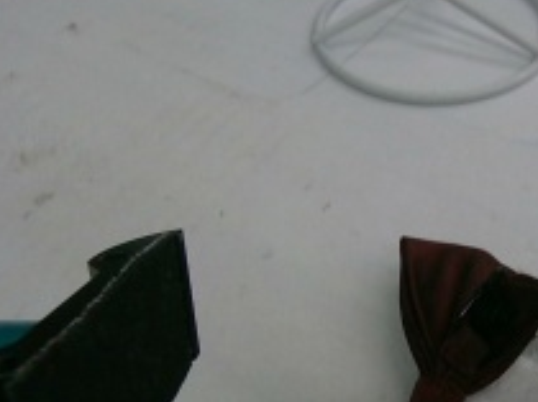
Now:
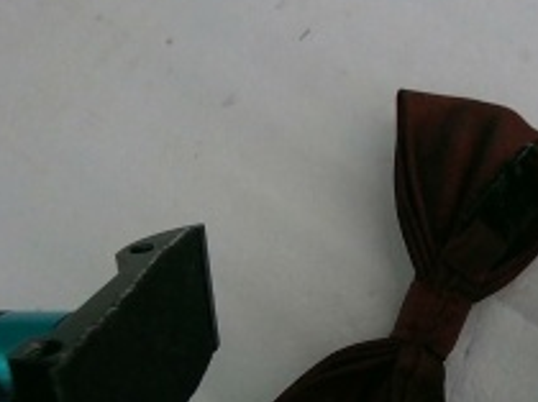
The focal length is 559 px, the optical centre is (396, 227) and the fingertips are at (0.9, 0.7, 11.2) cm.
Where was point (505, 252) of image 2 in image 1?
[488, 353]
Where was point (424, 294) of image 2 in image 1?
[428, 384]
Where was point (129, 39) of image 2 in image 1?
[190, 213]
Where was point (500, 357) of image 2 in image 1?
out of view
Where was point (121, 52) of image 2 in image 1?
[183, 222]
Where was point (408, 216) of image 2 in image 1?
[412, 327]
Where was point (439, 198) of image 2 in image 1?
[435, 313]
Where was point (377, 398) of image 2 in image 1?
out of view
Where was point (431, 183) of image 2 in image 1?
[429, 303]
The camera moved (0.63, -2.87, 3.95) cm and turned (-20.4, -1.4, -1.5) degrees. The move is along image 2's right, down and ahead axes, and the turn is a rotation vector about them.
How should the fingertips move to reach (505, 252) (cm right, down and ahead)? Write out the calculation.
In image 1: (488, 353)
Lens distortion: small
With the camera's turn undone = (488, 353) rotated by (20.4, 1.4, 1.5) degrees = (500, 154)
Parallax in y = 154 − 252 = -98 px
Pixels from centre = 154 − 227 = -73 px
Depth = (focal length × move down − pixels from centre × move ahead) ÷ parallax = (559 × (-2.87) − (-73) × 3.95) ÷ (-98) = (-1604.33 − (-288.35)) ÷ (-98) = -1315.98 ÷ (-98) = 13.4 cm
Right of the camera = (x − centre x) × depth ÷ focal length = (505 − 396) × 13.4 ÷ 559 = 2.6 cm
Down from the camera = (y − centre y) × depth ÷ focal length = (252 − 227) × 13.4 ÷ 559 = 0.6 cm
From the fingertips = (right, down, depth) − fingertips = (2.6, 0.6, 13.4) − (0.9, 0.7, 11.2) = (1.7, -0.1, 2.2) cm
Between the fingers? no
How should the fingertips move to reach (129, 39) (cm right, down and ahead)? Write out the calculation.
In image 1: (190, 213)
Lens distortion: small
With the camera's turn undone = (190, 213) rotated by (20.4, 1.4, 1.5) degrees = (193, -2)
Parallax in x = 193 − 129 = 64 px
Pixels from centre = 193 − 396 = -203 px
Depth = (focal length × move right − pixels from centre × move ahead) ÷ parallax = (559 × 0.63 − (-203) × 3.95) ÷ 64 = (352.17 − (-801.85)) ÷ 64 = 1154.02 ÷ 64 = 18.0 cm
Right of the camera = (x − centre x) × depth ÷ focal length = (129 − 396) × 18.0 ÷ 559 = -8.6 cm
Down from the camera = (y − centre y) × depth ÷ focal length = (39 − 227) × 18.0 ÷ 559 = -6.1 cm
From the fingertips = (right, down, depth) − fingertips = (-8.6, -6.1, 18.0) − (0.9, 0.7, 11.2) = (-9.5, -6.8, 6.8) cm
Between the fingers? no
